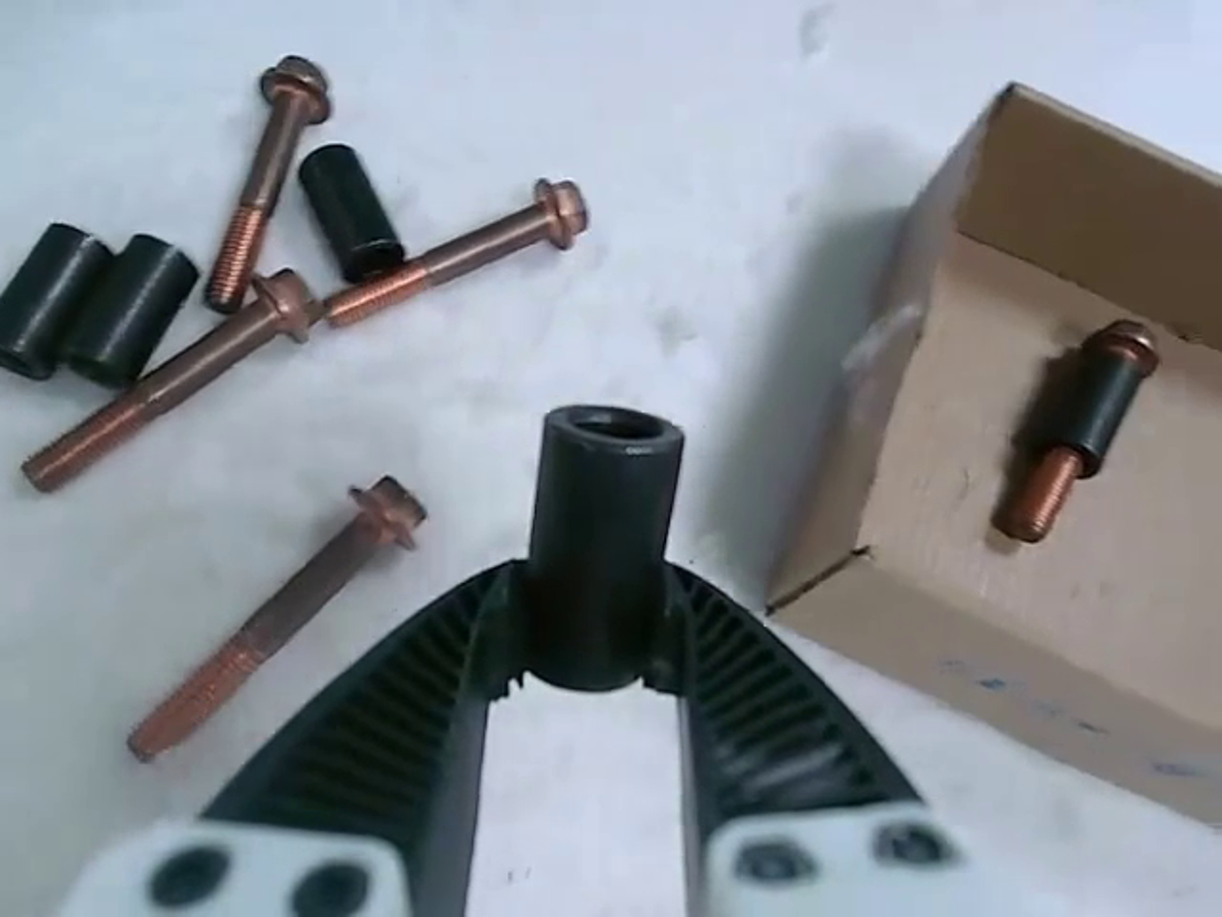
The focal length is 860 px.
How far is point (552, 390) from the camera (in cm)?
22.7
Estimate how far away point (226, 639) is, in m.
0.19
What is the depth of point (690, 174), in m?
0.26
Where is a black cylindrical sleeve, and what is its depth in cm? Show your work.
Location: (608, 518)
Edges: (582, 689), (617, 407)
Size in pixels = sqrt((617 - 582)^2 + (689 - 407)^2) = 284 px
Real size: about 4.0 cm
Distance from the camera = focal length * real size / size in pixels = 860 * 4.0 / 284 = 12.1 cm
